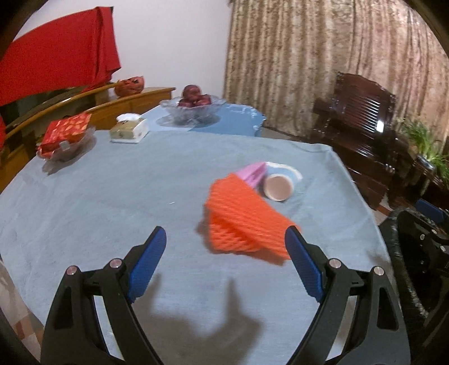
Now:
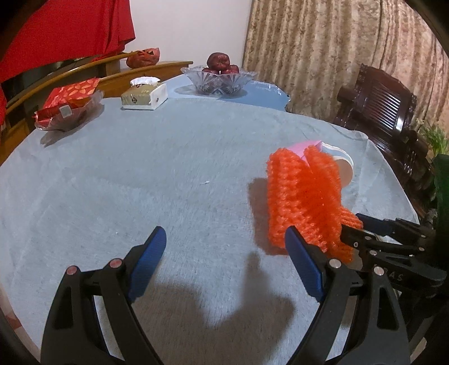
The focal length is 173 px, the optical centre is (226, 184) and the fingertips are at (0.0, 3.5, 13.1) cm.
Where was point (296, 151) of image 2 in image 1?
[242, 174]
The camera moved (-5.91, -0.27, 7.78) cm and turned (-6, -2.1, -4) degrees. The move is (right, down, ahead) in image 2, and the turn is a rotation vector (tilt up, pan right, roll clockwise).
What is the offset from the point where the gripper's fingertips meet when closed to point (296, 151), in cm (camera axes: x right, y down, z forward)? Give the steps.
Same point in image 1: (242, 174)
Lens distortion: too large to triangulate
Depth ≈ 23.4 cm
Right of the camera ≈ 10.2 cm
Down from the camera ≈ -4.7 cm
Offset = (right, down, depth) − fingertips = (10.2, -4.7, 23.4) − (0.0, 3.5, 13.1) = (10.2, -8.2, 10.3) cm
Would closing now pinch that exact spot? no
